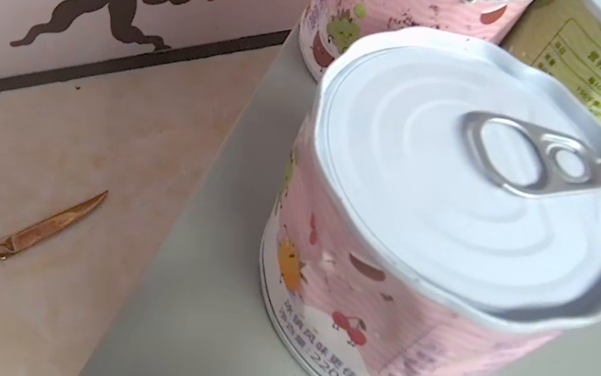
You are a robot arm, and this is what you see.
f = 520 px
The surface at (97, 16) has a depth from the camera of 23.7 inches.
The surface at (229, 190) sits 6.7 inches from the camera.
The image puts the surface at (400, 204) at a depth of 4.2 inches.
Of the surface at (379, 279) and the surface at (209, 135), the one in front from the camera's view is the surface at (379, 279).
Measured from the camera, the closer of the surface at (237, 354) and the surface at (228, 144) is the surface at (237, 354).
